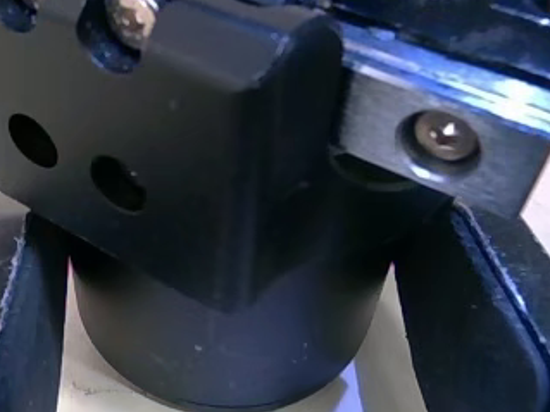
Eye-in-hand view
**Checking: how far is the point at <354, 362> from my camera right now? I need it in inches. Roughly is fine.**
Around 4 in.

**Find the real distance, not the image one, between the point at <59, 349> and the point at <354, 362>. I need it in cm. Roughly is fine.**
It comes to 5 cm.

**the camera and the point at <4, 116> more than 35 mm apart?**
Yes

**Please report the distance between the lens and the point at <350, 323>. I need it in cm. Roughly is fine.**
Its depth is about 9 cm.

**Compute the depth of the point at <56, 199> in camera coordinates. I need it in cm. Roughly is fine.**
It's 6 cm away.

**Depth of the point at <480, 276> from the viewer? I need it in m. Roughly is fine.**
0.07 m.

